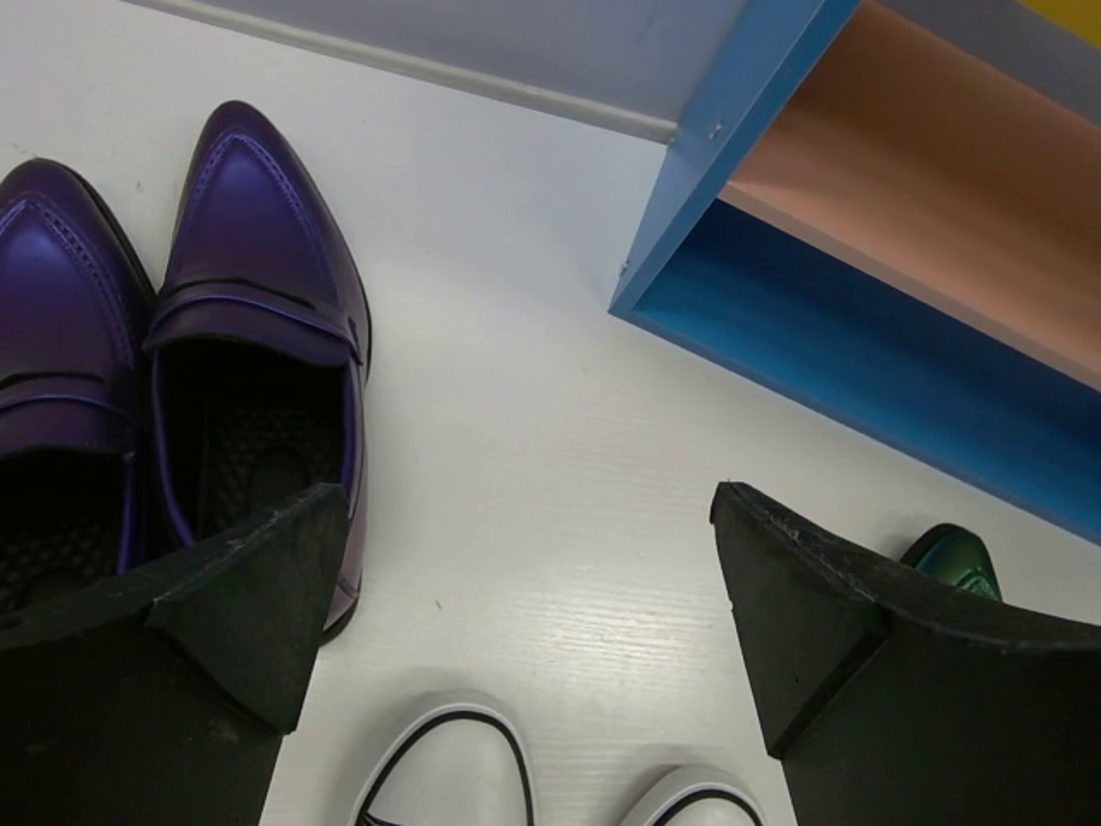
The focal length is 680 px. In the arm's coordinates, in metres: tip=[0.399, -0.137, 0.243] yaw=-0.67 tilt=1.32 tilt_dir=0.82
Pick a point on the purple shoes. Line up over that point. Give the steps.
Purple shoes: pixel (172, 345)
Going straight down, the gripper lands at: (423, 627)
Error right in the image ≈ -0.124 m
Error up in the image ≈ 0.105 m
Image right, in the arm's axes = (cos(yaw), sin(yaw)) = (cos(-0.67), sin(-0.67)) = (0.784, -0.621)
Image up, in the arm's axes = (-sin(yaw), cos(yaw)) = (0.621, 0.784)
Move = error right × image right + error up × image up = -0.124 × (0.784, -0.621) + 0.105 × (0.621, 0.784) = (-0.032, 0.159) m
Goal = tip + move = (0.399, -0.137) + (-0.032, 0.159) = (0.367, 0.022) m
Distance to move = √((-0.032)² + 0.159²) = 0.162 m
Lined up before the move (within 0.02 m)? 0.162 ≥ 0.02, so no
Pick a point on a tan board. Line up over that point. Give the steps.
Tan board: pixel (929, 190)
Going straight down, the gripper lands at: (423, 627)
Error right in the image ≈ 0.240 m
Error up in the image ≈ 0.216 m
Image right, in the arm's axes = (cos(yaw), sin(yaw)) = (cos(-0.67), sin(-0.67)) = (0.784, -0.621)
Image up, in the arm's axes = (-sin(yaw), cos(yaw)) = (0.621, 0.784)
Move = error right × image right + error up × image up = 0.240 × (0.784, -0.621) + 0.216 × (0.621, 0.784) = (0.322, 0.020) m
Goal = tip + move = (0.399, -0.137) + (0.322, 0.020) = (0.721, -0.117) m
Distance to move = √(0.322² + 0.020²) = 0.323 m
Lined up before the move (within 0.02 m)? 0.323 ≥ 0.02, so no
